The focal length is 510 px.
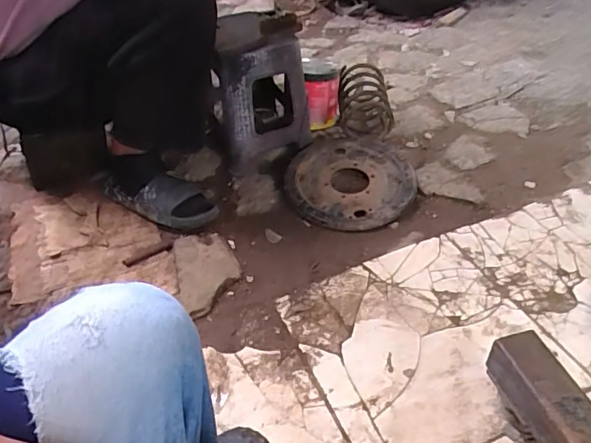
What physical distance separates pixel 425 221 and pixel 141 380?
2.985 feet

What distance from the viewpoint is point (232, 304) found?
95.0 centimetres

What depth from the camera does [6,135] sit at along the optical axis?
1246mm

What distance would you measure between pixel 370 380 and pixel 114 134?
27.42 inches

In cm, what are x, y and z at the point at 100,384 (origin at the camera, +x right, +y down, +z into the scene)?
(-12.2, 10.2, 31.7)

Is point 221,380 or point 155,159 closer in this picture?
point 221,380

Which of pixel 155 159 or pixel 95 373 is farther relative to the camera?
pixel 155 159

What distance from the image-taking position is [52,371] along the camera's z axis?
31.3 cm

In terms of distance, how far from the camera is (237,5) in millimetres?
2204

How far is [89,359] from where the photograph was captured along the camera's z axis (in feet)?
1.045

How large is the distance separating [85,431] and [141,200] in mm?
816

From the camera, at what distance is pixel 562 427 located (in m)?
0.583

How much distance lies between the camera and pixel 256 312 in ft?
3.106

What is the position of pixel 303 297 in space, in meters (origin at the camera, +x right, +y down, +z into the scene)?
(0.016, 0.144, 0.966)

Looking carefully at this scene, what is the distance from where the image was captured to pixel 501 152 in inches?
51.05

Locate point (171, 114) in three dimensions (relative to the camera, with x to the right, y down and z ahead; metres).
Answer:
(-0.235, -0.202, 0.957)

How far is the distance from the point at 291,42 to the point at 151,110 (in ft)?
1.095

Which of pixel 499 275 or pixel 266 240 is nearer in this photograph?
pixel 499 275

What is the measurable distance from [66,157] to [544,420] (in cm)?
102.0

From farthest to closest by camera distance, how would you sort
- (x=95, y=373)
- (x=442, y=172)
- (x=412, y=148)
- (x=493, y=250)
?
(x=412, y=148), (x=442, y=172), (x=493, y=250), (x=95, y=373)

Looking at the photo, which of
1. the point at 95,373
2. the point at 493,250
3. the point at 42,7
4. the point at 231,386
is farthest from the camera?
the point at 493,250

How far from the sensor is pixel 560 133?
1353 mm

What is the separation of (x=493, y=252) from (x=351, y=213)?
30.3cm
